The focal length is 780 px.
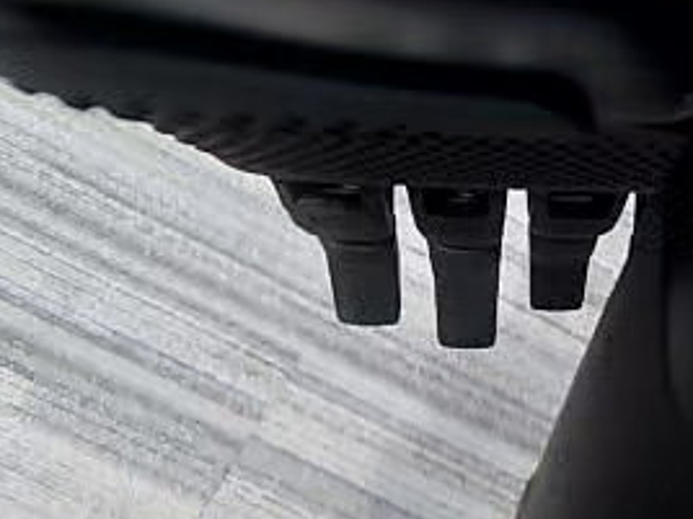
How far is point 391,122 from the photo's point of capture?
7.6 centimetres

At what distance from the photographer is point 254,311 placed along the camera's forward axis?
23.05 inches

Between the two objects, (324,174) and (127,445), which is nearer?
(324,174)

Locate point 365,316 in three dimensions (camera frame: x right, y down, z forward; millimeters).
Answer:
(4, 11, 154)

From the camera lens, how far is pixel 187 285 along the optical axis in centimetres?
59.5

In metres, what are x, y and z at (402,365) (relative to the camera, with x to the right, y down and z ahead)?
(0.039, 0.075, 0.565)

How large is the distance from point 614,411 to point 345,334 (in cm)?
49.6

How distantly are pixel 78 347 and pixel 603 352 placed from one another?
54.6cm

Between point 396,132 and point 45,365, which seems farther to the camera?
point 45,365

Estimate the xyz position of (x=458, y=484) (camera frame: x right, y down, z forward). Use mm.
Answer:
(75, 156, 536)

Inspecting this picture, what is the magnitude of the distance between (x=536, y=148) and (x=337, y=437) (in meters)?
0.496

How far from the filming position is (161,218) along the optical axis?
2.005 ft

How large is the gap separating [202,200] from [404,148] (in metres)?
0.541

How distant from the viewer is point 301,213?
0.394 ft

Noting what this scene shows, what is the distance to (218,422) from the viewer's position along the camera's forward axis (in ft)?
1.855

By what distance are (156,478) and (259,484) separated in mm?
65

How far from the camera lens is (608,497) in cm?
8.2

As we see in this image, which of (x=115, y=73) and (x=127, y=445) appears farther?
(x=127, y=445)

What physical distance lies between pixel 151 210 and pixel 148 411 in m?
0.141

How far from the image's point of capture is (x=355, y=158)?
8.6cm

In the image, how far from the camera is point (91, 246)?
1.999ft
